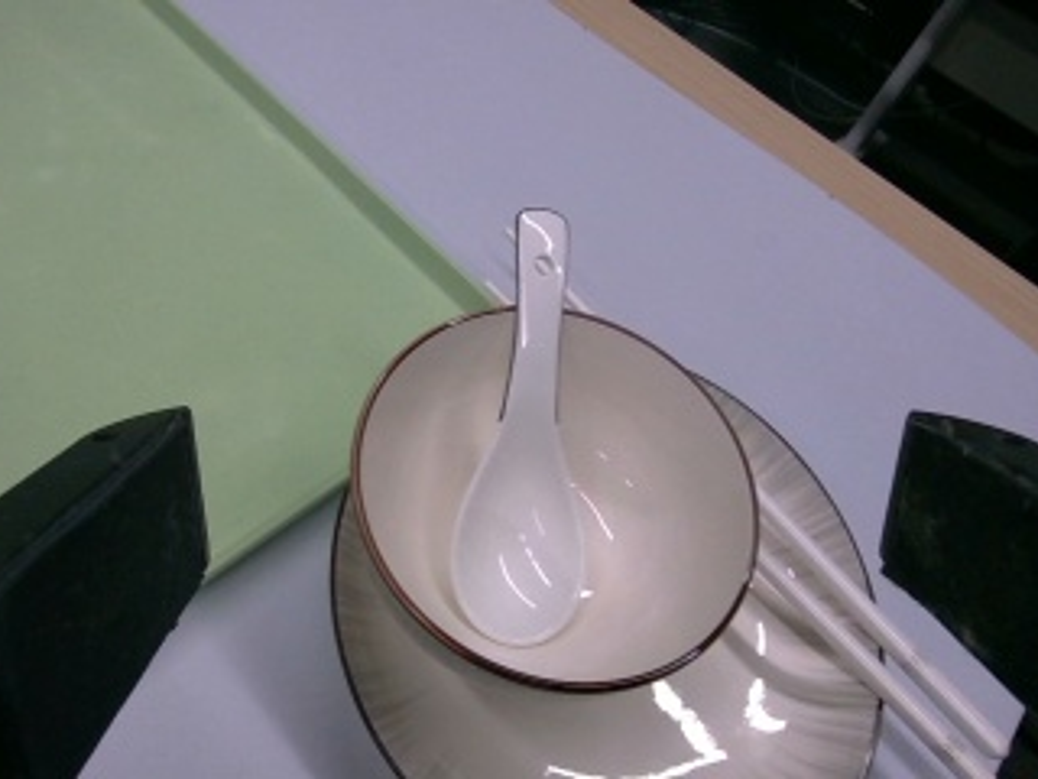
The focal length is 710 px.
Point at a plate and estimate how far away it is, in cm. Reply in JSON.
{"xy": [702, 731], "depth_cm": 22.2}
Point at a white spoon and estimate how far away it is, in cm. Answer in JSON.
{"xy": [520, 537], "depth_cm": 22.4}
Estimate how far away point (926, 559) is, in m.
0.084
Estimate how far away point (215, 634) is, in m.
0.221
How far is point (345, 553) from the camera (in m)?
0.211
